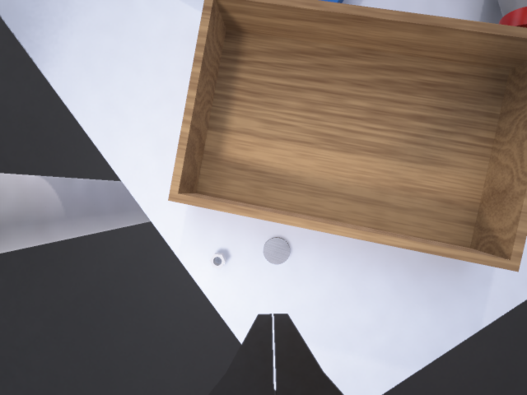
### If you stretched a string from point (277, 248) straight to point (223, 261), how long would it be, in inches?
about 2.0 inches

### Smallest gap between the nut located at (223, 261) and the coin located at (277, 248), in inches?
about 1.4 inches

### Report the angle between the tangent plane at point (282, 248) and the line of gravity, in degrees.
about 90°

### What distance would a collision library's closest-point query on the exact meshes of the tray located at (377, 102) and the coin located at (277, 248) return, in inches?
about 0.7 inches

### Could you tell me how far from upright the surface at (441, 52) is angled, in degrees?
about 0°

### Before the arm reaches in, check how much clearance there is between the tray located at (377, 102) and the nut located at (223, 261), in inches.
about 1.7 inches

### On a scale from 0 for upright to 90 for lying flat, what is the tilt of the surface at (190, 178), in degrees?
about 0°

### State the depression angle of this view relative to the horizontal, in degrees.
about 85°

